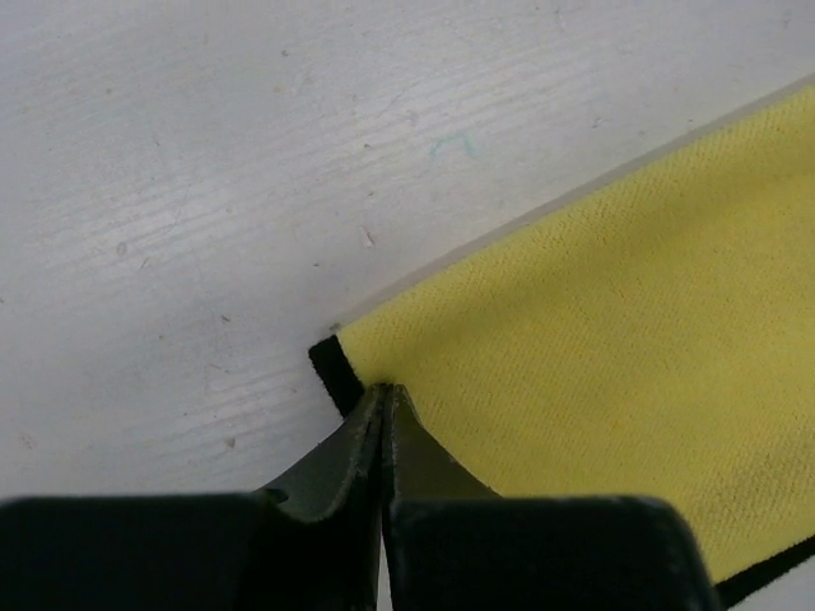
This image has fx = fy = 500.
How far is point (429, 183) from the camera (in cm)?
15.0
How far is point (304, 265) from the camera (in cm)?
15.1
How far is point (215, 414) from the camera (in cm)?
15.6
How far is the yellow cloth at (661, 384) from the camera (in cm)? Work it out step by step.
Actual size: about 12.2 cm
Endpoints: (572, 205), (751, 563)
Size in the image = sqrt((751 - 572)^2 + (563 - 205)^2) = 400 px
Depth = focal length * actual size / size in the image = 500 * 12.2 / 400 = 15.2 cm
